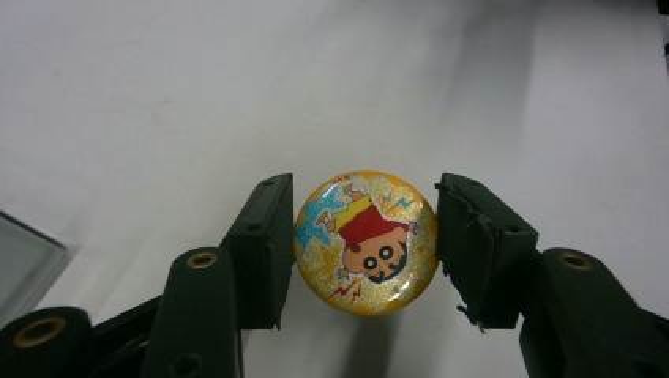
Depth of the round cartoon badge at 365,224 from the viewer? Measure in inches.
About 3.5 in.
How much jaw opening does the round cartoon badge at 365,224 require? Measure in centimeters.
About 3.6 cm.
